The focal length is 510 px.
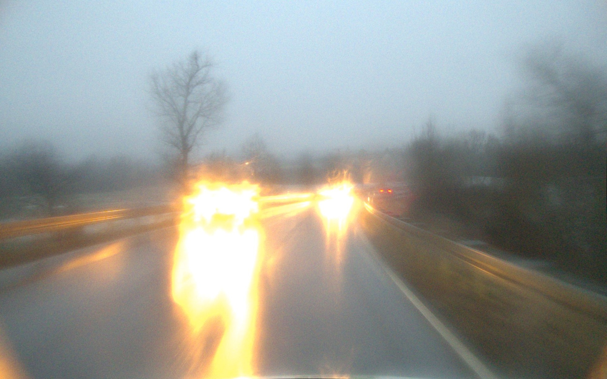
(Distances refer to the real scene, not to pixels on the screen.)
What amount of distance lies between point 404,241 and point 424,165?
2442 cm

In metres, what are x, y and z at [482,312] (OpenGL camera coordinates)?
(2.23, -1.55, -6.55)

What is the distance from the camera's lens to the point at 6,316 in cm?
576

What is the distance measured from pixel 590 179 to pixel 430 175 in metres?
27.5

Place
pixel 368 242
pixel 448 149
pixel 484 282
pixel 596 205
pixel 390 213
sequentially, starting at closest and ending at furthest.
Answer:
pixel 484 282 → pixel 596 205 → pixel 368 242 → pixel 390 213 → pixel 448 149

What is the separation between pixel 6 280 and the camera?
873 centimetres

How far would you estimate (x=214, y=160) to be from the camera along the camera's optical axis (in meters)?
48.3

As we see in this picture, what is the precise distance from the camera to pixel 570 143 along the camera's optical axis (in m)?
10.4

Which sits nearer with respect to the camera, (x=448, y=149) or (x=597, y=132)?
(x=597, y=132)

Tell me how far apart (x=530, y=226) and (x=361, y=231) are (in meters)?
5.61

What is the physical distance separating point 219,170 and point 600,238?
3988cm

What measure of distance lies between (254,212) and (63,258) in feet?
33.4

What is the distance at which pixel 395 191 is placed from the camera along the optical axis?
244ft

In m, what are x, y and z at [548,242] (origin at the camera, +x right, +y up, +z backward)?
(6.17, -1.38, -13.12)

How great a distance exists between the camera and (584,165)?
10.2 metres

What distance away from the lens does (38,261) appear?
9975mm

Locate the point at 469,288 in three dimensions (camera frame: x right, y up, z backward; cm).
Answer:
(254, -154, -805)

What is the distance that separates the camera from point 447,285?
825cm

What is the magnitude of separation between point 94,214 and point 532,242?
37.6 ft

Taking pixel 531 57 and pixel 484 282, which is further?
pixel 531 57

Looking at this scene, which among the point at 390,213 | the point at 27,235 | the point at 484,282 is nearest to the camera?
the point at 484,282

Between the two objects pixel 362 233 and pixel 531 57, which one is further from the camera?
pixel 362 233

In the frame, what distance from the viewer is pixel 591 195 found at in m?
11.2
